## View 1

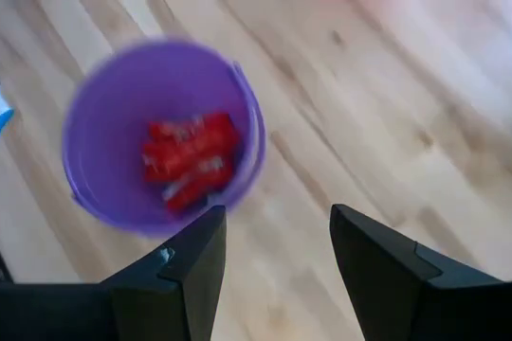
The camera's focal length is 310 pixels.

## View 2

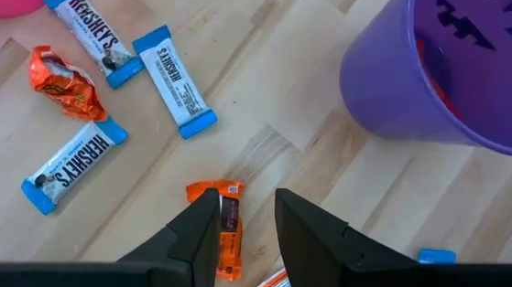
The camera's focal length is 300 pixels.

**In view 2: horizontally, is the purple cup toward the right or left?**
right

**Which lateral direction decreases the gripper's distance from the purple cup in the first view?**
left

